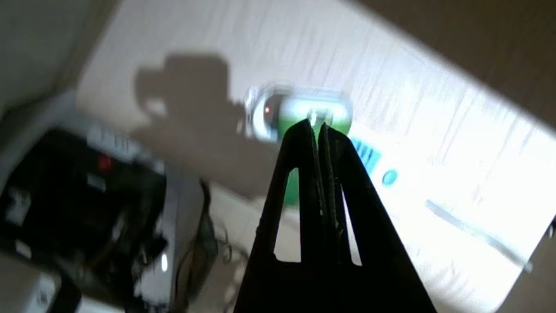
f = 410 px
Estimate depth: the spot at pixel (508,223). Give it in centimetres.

37.4

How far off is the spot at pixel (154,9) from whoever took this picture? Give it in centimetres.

32.8

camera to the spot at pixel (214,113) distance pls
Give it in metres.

0.343

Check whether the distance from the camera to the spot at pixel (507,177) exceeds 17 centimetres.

Yes.

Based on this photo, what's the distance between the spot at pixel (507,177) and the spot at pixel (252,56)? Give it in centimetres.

25.3

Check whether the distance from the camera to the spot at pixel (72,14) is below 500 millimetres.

No.

